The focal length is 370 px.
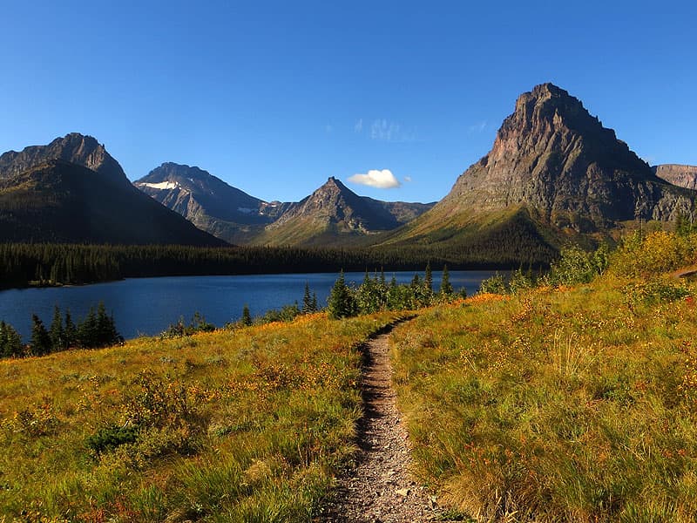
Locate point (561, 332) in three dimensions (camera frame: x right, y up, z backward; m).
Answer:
(6.71, -2.24, -11.72)

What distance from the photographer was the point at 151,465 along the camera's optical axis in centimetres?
709

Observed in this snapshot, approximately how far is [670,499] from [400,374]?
26.3ft

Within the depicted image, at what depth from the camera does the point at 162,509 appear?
530cm

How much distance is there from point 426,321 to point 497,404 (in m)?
13.8

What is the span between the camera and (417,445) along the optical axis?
22.6 feet

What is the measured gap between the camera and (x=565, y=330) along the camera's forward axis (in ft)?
41.2

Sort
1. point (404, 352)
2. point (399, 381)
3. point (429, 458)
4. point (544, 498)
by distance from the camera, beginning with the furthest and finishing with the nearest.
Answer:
point (404, 352), point (399, 381), point (429, 458), point (544, 498)

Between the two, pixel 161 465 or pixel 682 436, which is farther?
pixel 161 465

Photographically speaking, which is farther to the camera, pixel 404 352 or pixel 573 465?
pixel 404 352

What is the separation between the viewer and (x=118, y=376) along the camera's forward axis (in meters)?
16.3

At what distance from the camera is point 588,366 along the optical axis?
8.84m

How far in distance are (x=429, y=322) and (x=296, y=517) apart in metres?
16.9

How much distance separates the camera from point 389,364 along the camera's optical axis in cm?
1485

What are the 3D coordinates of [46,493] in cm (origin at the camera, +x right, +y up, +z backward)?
(-500, -384, -616)

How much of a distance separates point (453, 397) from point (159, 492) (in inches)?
248

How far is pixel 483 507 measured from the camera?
496 centimetres

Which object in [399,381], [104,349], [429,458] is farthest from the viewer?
[104,349]

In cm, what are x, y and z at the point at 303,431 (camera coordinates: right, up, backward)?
(-91, -347, -757)

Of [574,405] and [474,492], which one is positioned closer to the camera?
[474,492]

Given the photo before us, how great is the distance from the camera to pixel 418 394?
977cm

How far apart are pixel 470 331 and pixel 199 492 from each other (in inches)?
492

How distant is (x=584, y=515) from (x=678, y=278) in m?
20.6
